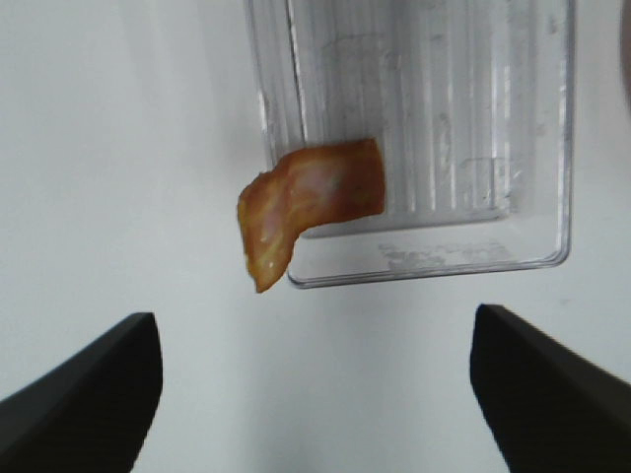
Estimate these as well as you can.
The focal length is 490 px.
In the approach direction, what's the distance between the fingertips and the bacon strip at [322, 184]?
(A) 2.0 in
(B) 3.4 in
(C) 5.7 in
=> (C)
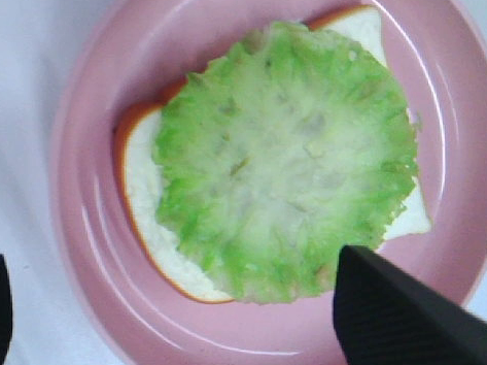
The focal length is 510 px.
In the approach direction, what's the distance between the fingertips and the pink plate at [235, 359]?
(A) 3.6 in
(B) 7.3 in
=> (A)
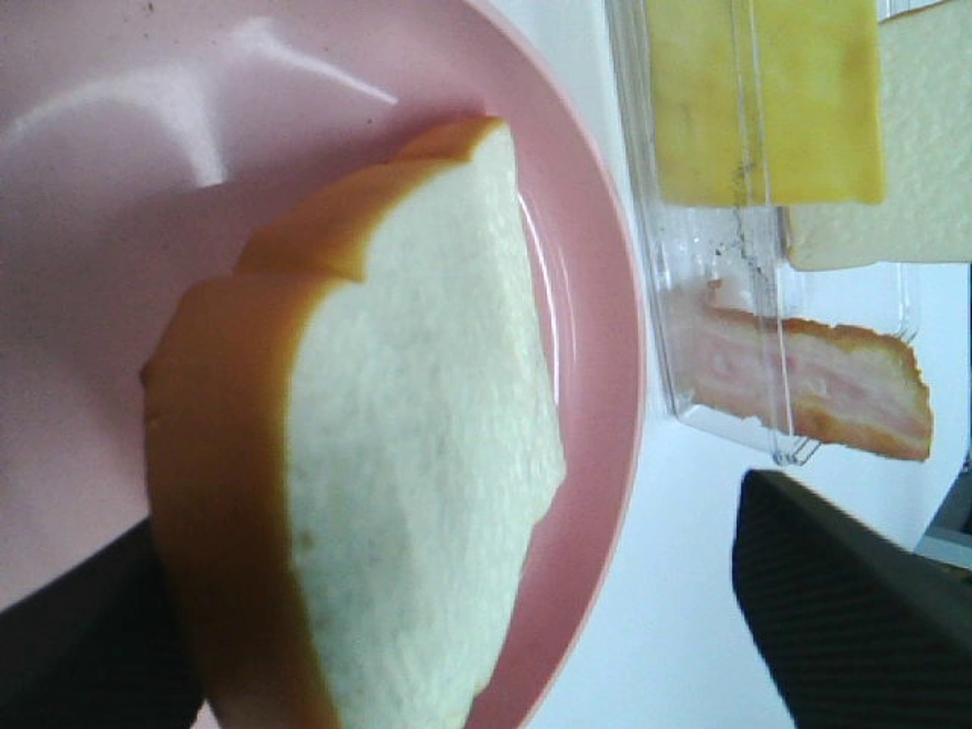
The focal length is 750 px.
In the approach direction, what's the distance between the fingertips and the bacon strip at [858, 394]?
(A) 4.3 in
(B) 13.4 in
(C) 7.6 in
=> (A)
